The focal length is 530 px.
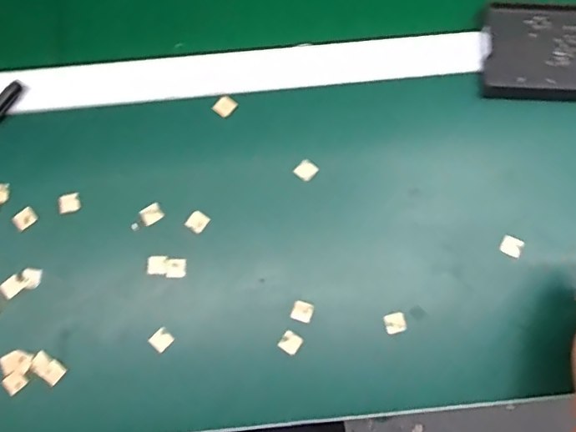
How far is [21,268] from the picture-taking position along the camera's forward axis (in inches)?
18.29

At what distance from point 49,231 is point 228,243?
16.1 cm

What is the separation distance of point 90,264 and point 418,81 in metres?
0.34

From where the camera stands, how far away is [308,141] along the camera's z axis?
1.585 feet

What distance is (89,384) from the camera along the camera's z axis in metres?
0.45

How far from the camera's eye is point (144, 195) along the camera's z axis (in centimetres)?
47.5

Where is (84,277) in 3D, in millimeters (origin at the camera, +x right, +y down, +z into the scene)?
(-180, 54, 466)

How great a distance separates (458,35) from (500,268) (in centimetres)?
22.6

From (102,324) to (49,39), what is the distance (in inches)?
11.39

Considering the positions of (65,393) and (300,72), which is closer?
(65,393)

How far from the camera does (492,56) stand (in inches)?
19.16

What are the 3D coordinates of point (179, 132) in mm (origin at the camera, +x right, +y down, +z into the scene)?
(-101, -78, 489)

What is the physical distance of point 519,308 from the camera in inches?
18.15

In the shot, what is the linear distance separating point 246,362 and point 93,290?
5.90 inches

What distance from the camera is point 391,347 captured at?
46.8 centimetres

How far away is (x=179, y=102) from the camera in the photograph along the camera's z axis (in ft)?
1.62

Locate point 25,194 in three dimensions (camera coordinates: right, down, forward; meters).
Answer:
(-0.238, -0.019, 0.478)

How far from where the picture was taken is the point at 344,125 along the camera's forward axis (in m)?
0.48

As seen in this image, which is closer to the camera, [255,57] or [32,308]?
[32,308]

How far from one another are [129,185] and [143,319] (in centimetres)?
12.1
